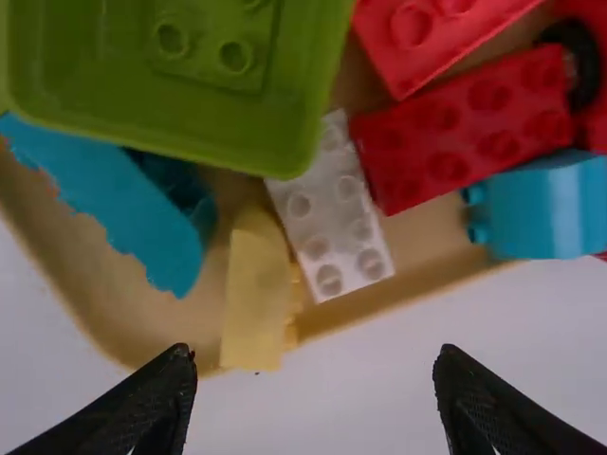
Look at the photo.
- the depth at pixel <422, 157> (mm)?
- It's 115 millimeters away.
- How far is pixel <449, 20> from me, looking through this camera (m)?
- 0.106 meters.
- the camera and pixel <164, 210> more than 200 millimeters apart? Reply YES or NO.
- NO
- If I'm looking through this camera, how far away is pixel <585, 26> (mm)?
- It's 109 millimeters away.
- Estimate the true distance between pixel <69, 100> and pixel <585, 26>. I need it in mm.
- Approximately 142 millimeters.
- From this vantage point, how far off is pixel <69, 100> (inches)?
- It's roughly 3.3 inches from the lens.
